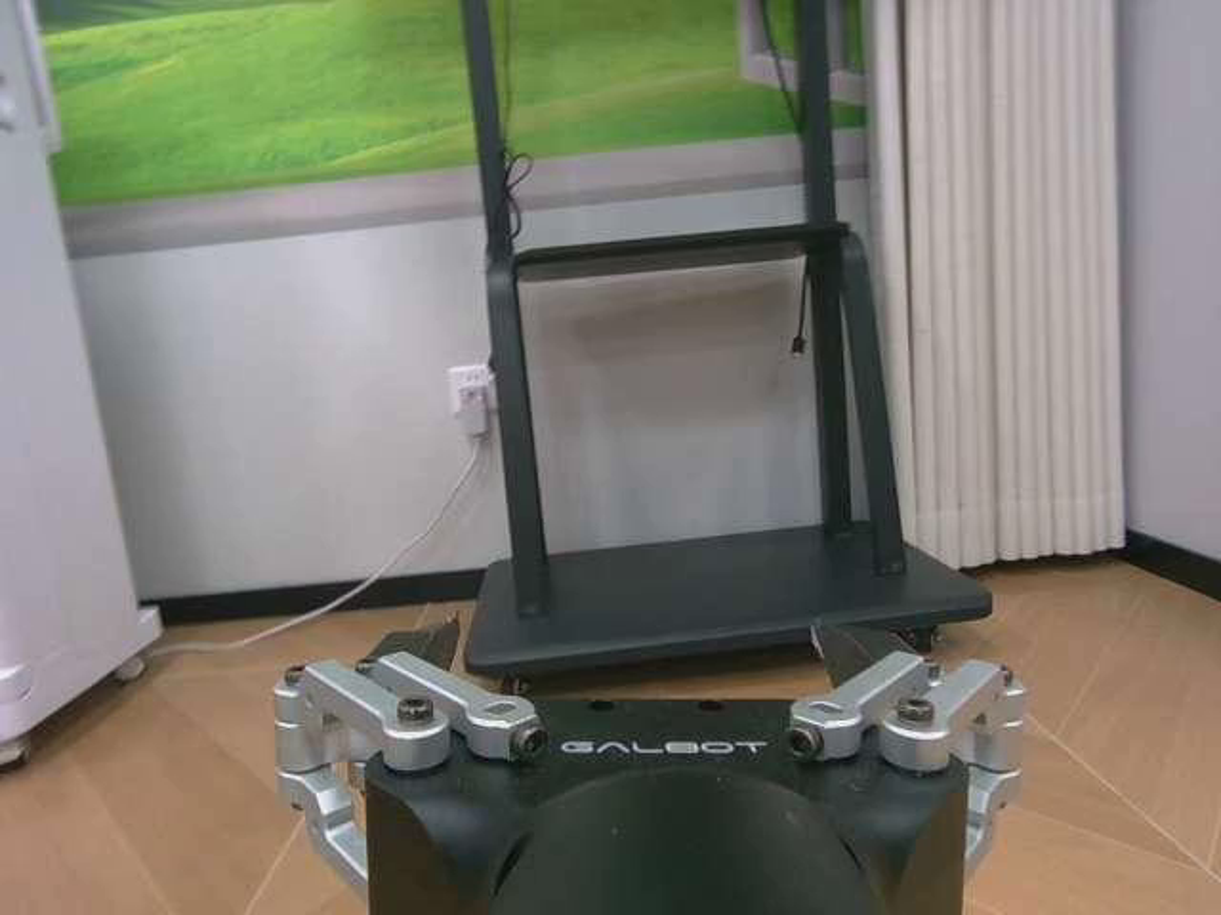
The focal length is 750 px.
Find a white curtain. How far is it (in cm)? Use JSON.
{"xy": [1002, 265], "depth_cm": 118.3}
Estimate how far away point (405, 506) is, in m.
1.383
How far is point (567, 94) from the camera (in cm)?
126.9
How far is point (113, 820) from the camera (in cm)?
80.4
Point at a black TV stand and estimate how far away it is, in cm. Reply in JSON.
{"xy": [716, 584], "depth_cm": 111.7}
